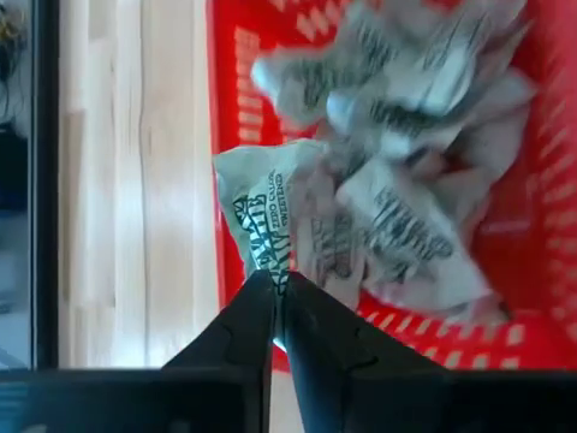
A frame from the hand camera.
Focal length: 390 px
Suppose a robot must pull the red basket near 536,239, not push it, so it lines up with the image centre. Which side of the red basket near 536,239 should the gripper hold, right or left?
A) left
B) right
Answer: A
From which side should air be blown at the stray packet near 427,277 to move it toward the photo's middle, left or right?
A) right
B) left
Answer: A
